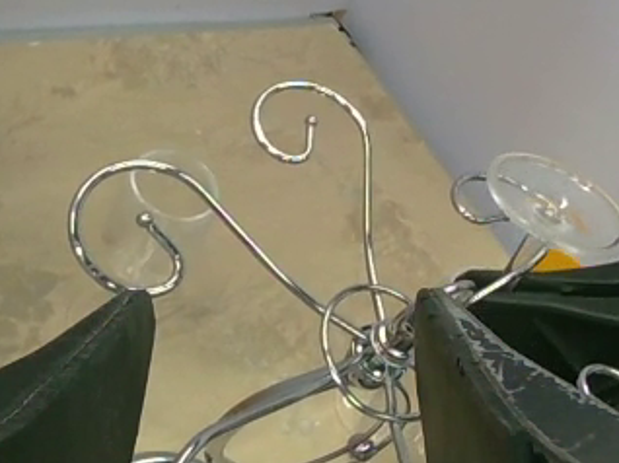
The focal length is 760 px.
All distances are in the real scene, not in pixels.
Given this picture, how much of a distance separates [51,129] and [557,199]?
0.502 meters

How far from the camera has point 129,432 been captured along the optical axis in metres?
0.128

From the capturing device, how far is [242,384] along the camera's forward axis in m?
0.628

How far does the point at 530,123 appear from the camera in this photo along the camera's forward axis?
858 millimetres

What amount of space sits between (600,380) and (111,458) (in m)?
0.296

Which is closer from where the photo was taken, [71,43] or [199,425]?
[199,425]

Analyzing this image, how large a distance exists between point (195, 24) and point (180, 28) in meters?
0.025

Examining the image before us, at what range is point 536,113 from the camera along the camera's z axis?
84.8cm

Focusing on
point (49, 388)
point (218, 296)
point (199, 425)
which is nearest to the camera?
point (49, 388)

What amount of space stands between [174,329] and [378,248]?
0.813ft

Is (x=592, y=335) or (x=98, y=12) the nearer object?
(x=592, y=335)

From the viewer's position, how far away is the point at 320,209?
0.783 metres

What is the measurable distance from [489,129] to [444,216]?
0.131m

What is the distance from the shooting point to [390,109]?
3.071 feet

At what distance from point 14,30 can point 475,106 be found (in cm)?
52.6

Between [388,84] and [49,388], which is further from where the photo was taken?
[388,84]

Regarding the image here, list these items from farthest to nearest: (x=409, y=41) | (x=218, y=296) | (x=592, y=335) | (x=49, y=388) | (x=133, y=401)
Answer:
1. (x=409, y=41)
2. (x=218, y=296)
3. (x=592, y=335)
4. (x=133, y=401)
5. (x=49, y=388)

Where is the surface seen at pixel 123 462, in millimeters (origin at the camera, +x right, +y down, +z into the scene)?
(-30, 37, 126)

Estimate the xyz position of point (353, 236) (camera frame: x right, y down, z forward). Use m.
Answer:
(0.045, 0.004, 0.781)

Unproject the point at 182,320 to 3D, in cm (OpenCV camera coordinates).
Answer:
(-10.6, 7.3, 63.9)

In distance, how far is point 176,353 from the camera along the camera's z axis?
0.620m

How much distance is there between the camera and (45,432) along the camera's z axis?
89 millimetres

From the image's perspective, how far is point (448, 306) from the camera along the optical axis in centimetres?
13.1
